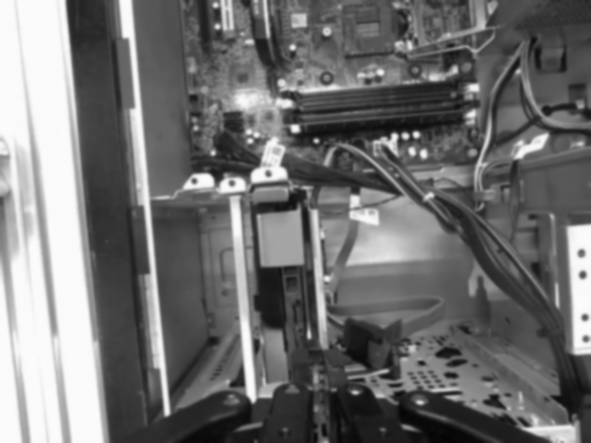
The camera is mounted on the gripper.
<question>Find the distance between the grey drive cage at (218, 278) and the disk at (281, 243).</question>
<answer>17.3 centimetres</answer>
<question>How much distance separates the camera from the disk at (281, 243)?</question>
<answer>17.7 centimetres</answer>
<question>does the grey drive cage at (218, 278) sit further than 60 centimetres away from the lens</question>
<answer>no</answer>
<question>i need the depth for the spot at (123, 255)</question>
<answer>16.3 centimetres</answer>
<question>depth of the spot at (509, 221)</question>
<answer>25.0 centimetres</answer>
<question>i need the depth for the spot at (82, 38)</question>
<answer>16.0 centimetres</answer>
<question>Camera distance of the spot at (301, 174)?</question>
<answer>25.2 centimetres</answer>
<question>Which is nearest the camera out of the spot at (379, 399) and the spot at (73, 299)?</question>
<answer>the spot at (379, 399)</answer>
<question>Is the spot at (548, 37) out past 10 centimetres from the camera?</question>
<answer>yes</answer>
